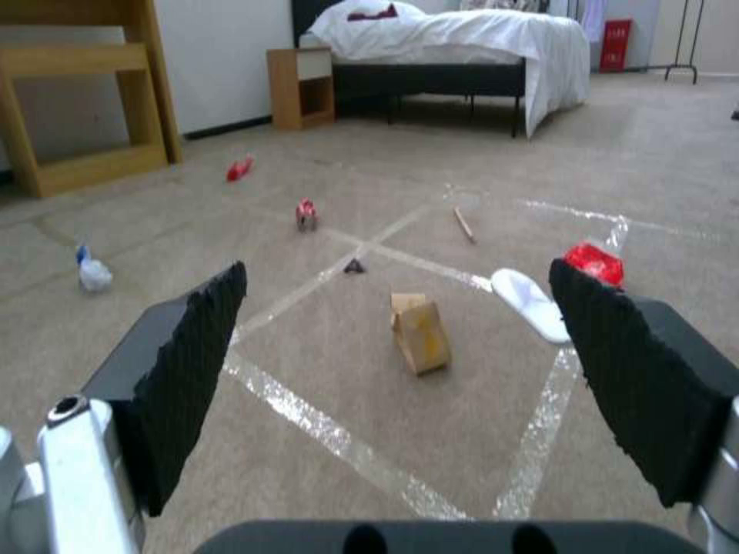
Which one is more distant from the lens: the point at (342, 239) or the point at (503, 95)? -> point at (503, 95)
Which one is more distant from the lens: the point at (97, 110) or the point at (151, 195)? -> point at (97, 110)
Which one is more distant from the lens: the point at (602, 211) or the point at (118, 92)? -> point at (118, 92)
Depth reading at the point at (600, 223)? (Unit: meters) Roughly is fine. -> 1.2
